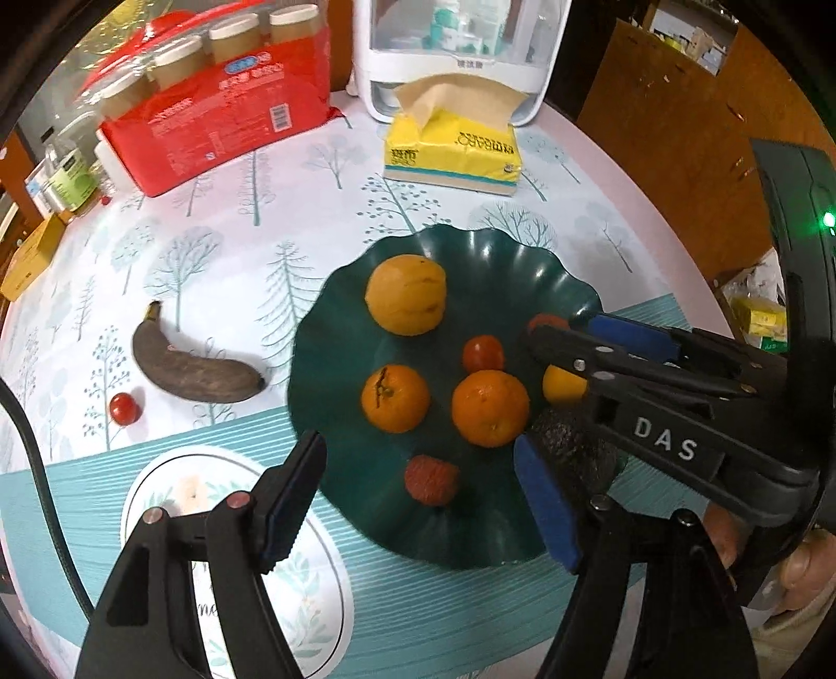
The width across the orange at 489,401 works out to four centimetres.
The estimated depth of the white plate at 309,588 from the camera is sixteen centimetres.
